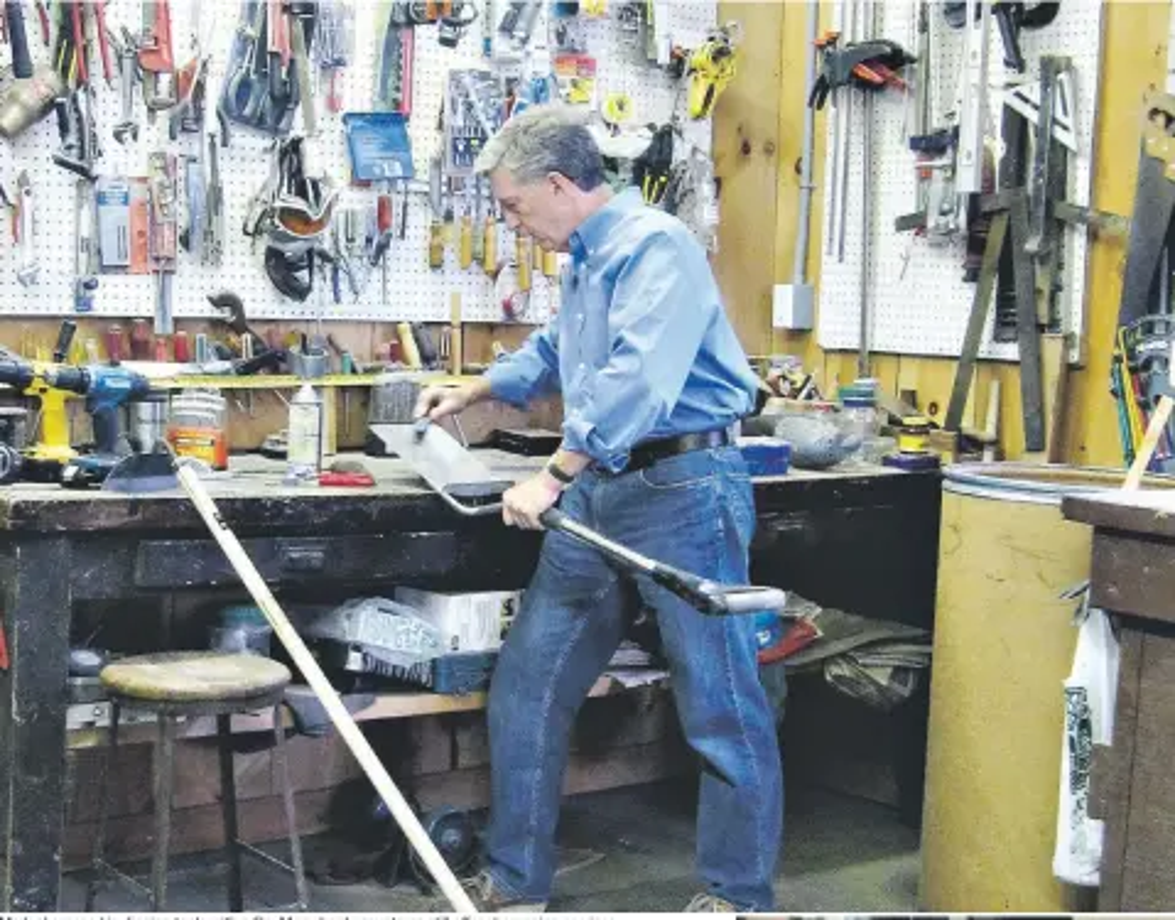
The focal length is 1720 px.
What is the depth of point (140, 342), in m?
3.59
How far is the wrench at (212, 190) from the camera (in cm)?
366.0
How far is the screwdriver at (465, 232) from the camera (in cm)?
399.0
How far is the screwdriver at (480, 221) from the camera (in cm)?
400.8
